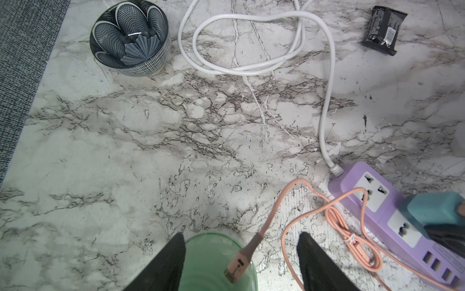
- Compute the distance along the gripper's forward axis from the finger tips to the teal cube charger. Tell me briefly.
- Approximately 53 mm.
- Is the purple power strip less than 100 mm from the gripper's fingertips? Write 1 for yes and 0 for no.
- 0
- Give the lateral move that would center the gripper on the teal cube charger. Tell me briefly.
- Maybe 183 mm to the right.
